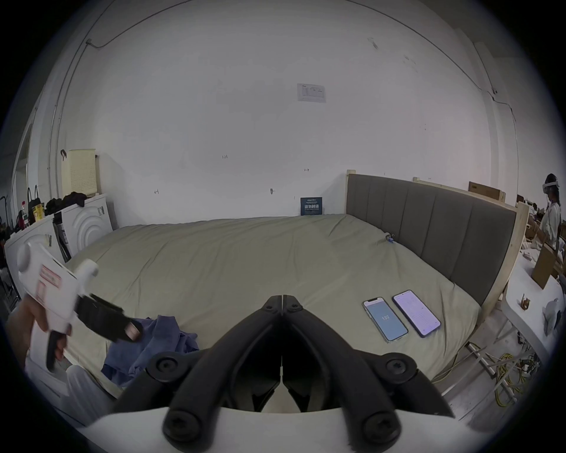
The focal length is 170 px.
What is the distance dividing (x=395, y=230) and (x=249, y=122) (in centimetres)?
116.9

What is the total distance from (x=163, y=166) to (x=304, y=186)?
45.95 inches

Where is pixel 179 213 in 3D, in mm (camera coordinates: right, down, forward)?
(-856, -111, 1218)

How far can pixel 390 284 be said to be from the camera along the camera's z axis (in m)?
0.445

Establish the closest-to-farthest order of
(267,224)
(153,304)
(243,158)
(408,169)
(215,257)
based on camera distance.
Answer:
(153,304) → (215,257) → (267,224) → (243,158) → (408,169)

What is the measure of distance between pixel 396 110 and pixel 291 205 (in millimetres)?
1400

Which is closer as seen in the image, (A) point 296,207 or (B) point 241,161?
(B) point 241,161

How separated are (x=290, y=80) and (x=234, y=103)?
1.546 feet

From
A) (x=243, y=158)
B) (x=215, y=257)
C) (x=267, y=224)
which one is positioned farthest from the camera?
(x=243, y=158)

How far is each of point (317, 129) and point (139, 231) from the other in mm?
1562

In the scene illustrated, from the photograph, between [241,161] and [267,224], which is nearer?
[267,224]

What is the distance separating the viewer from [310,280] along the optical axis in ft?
1.666

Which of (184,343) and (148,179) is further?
(148,179)

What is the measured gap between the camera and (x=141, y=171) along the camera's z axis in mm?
1056

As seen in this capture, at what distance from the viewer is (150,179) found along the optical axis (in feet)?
3.583

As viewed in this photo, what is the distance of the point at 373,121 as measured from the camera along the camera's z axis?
113.1 centimetres

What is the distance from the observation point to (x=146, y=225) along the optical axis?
109.3 centimetres

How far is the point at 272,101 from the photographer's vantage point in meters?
1.024

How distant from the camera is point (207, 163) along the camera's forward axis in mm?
1126

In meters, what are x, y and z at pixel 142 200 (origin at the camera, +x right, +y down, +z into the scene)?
(-1.255, -0.234, 1.133)

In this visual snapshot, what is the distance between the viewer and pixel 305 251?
0.682 m

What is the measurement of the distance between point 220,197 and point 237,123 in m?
0.584

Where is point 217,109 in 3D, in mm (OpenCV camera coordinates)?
(-490, -878, 998)
